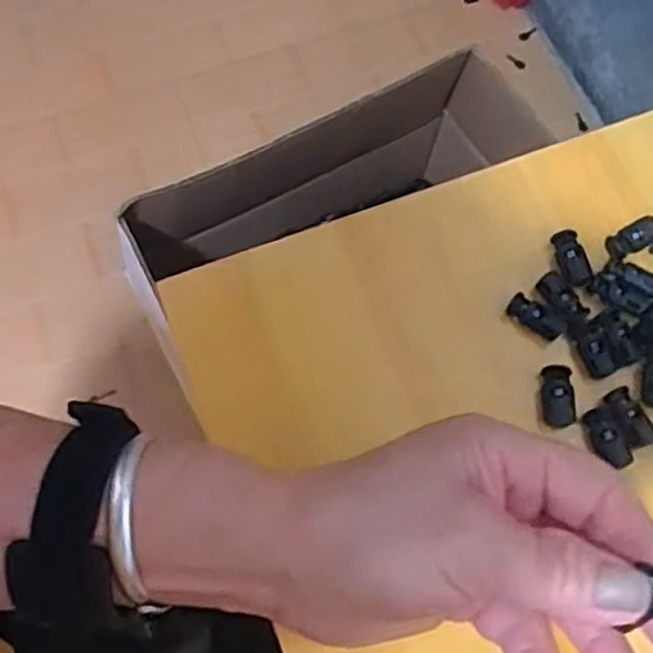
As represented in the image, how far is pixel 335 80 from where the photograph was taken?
42.53 inches

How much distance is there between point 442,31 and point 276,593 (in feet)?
3.370

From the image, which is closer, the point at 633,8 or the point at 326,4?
the point at 633,8

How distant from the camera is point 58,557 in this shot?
25.4 cm

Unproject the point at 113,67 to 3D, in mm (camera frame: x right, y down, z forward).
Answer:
(-302, -368, 1076)

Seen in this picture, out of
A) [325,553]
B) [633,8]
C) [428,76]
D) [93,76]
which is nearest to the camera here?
[325,553]

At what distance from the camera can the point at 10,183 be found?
3.365 feet

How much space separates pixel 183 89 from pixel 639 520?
0.946m

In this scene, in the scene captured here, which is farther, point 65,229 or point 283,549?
point 65,229

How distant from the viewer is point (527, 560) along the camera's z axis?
22.8 centimetres

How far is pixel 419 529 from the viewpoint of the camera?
227mm

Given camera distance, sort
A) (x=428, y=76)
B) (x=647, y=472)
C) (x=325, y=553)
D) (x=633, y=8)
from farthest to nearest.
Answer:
1. (x=633, y=8)
2. (x=428, y=76)
3. (x=647, y=472)
4. (x=325, y=553)

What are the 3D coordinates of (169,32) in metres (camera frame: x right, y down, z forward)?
(-0.225, -0.422, 1.090)

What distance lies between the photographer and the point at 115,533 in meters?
0.255

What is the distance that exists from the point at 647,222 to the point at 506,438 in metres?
0.195

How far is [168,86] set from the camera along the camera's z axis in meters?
1.065

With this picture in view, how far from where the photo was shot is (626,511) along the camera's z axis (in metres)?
0.253

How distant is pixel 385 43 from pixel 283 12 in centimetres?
15.5

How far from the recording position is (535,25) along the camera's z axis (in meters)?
1.103

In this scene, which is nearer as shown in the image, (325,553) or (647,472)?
(325,553)

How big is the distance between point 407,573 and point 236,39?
0.991 metres

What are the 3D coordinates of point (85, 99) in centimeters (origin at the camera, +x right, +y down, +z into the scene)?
(-33.8, -31.8, 106.2)

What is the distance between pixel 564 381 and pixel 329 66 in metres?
0.819
